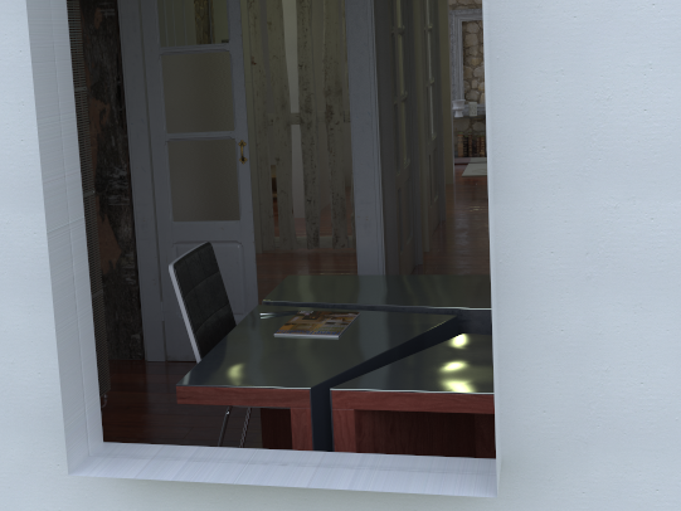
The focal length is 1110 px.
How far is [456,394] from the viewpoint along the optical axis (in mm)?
3066

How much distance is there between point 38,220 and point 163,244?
3034 millimetres

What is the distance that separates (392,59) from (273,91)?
1.95 meters

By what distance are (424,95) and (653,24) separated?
5926mm

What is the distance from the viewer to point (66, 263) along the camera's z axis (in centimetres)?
249

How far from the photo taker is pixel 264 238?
853 centimetres

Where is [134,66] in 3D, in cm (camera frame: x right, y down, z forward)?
(-103, -95, 547)

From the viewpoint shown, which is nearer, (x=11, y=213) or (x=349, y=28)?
(x=11, y=213)

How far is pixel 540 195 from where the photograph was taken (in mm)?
2392

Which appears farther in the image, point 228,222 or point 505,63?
point 228,222

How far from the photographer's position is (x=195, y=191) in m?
5.57

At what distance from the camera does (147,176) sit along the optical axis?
18.3 ft

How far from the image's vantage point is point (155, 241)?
5.64 metres

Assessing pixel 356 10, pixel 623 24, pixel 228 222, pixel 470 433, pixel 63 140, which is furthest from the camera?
pixel 228 222

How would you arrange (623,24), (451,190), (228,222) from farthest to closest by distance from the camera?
(451,190), (228,222), (623,24)

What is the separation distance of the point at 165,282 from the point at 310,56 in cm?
305

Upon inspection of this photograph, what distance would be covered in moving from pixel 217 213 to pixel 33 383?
2.92 metres

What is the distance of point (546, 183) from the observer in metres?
2.38

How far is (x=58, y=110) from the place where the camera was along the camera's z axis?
8.04 ft

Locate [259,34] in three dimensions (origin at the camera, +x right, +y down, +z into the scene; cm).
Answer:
(-60, -165, 822)

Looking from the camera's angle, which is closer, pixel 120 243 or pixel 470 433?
pixel 470 433

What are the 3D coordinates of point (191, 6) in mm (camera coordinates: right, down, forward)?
(-726, -1220, 5382)

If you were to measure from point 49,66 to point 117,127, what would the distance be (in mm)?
3216
